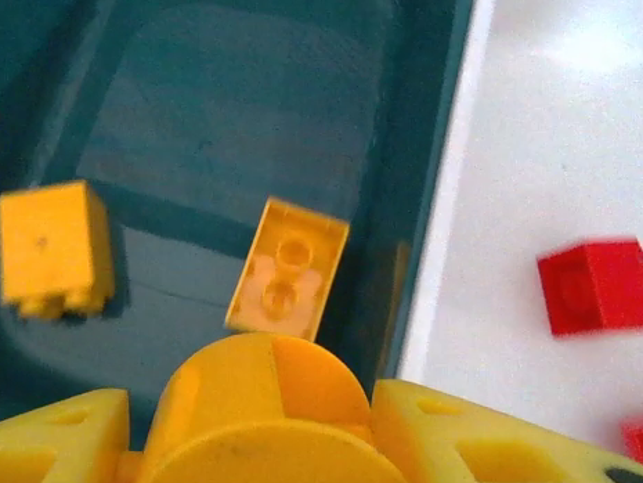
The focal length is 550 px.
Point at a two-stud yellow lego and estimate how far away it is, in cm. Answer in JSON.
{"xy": [51, 229], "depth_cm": 19.0}
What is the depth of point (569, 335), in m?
0.198
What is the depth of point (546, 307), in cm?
20.9
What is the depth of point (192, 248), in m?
0.219
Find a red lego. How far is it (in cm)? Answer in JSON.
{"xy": [596, 283], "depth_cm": 18.1}
